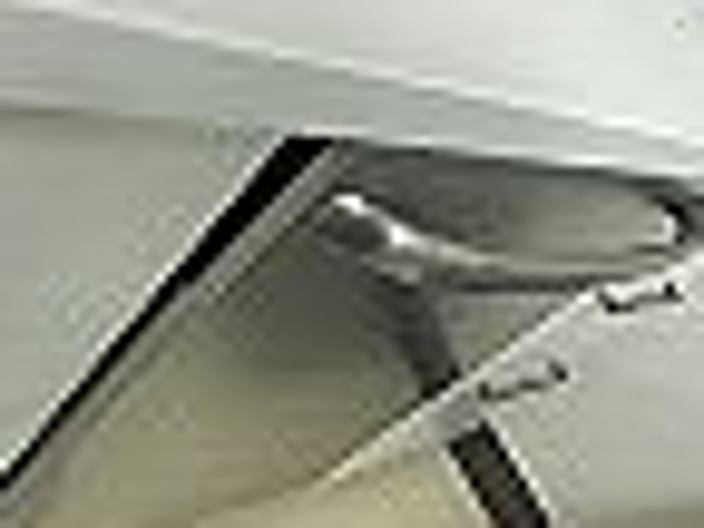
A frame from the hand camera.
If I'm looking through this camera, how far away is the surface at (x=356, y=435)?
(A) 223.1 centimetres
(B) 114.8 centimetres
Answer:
B
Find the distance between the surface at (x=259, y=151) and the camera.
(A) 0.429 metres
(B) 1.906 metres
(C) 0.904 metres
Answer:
A
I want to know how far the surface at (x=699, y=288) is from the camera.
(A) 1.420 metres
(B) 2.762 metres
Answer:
A
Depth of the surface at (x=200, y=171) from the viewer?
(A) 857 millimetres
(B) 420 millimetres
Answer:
B
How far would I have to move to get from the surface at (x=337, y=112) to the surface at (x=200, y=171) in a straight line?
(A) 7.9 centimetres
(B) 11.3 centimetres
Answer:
A
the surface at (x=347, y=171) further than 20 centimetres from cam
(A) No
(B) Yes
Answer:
B
